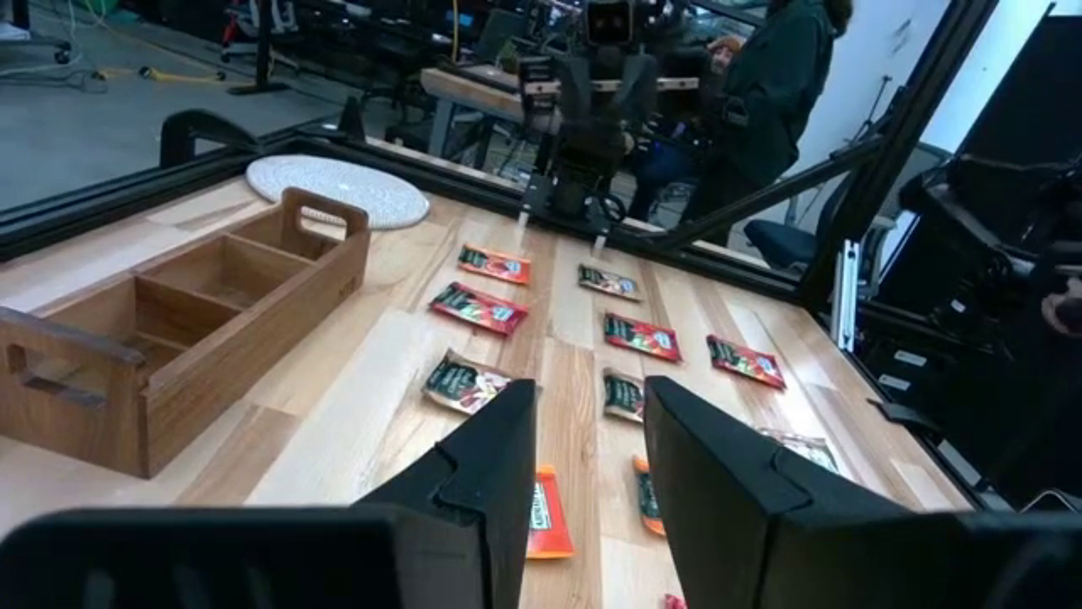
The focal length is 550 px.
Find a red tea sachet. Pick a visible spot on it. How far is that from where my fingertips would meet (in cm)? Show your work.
Where the fingertips would meet: at (595, 407), depth ≈ 11.0 cm
Red tea sachet: at (734, 357), depth ≈ 55.3 cm
Ahead = object depth - fingertip depth = 55.3 - 11.0 = 44.3 cm
Right of the fingertips ≈ 18.1 cm
Down from the fingertips ≈ 2.7 cm
Distance = sqrt(ahead^2 + right^2 + down^2) = sqrt(44.3^2 + 18.1^2 + 2.7^2) = 47.9 cm
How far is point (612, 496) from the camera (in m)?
0.329
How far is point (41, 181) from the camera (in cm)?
186.0
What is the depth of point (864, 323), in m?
0.763
